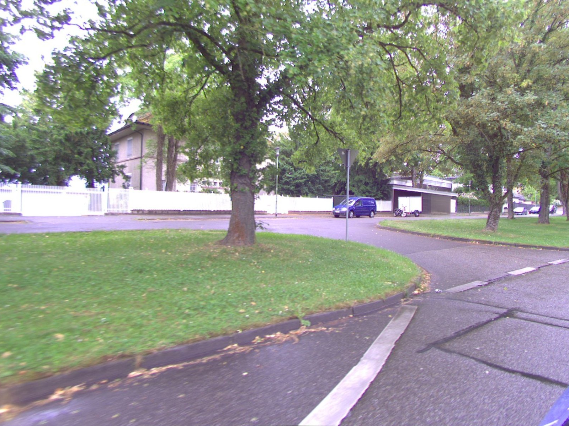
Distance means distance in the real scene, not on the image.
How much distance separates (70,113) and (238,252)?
526 cm

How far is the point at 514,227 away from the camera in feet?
70.0

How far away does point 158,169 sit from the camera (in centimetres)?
2505

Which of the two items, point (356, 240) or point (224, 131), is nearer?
point (224, 131)

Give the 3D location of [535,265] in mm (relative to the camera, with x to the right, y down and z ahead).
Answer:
(6871, 1393, 9381)

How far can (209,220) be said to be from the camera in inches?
762

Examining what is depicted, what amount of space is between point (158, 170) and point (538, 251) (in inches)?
881

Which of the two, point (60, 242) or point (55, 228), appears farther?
point (55, 228)

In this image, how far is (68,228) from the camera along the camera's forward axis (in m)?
12.5

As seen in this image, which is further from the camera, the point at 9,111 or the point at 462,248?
the point at 9,111

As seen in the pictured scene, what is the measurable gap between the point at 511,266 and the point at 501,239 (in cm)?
602

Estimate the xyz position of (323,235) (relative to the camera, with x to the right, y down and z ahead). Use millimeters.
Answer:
(1415, 783, 12597)

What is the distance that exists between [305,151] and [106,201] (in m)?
14.8

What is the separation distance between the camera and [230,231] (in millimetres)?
8658

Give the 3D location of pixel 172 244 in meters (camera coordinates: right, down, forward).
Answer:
(-2.67, 0.73, 8.58)

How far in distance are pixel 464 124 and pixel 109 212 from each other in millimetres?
20638

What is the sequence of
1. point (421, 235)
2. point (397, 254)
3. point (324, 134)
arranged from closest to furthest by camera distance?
1. point (397, 254)
2. point (324, 134)
3. point (421, 235)

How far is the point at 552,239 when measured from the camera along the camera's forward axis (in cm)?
1554

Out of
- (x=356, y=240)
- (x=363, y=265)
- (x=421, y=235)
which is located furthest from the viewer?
(x=421, y=235)

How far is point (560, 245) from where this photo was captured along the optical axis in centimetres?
1352

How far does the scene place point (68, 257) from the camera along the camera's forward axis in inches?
273

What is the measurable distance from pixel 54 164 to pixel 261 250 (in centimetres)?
2560

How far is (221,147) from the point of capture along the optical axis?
799cm
